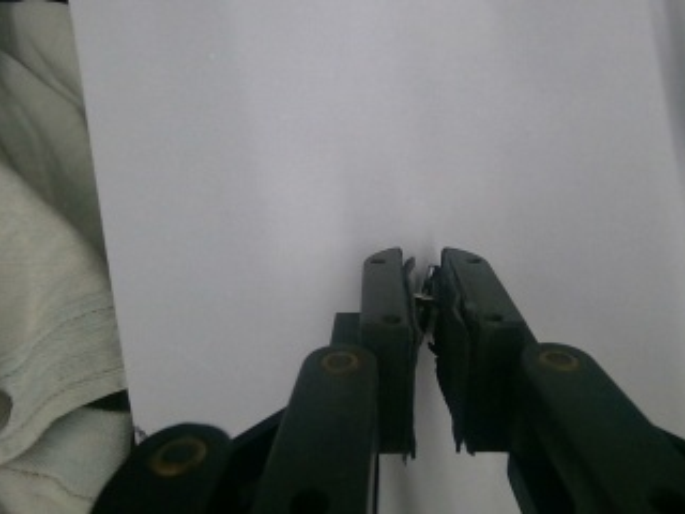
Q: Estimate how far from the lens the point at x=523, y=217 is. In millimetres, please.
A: 108 mm
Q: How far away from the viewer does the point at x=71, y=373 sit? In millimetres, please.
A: 133 mm
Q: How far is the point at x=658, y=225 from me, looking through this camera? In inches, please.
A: 4.1 in
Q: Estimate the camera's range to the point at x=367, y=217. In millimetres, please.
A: 112 mm
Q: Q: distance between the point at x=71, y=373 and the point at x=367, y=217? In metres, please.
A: 0.092 m
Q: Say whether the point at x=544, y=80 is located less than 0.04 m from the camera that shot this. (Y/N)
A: N
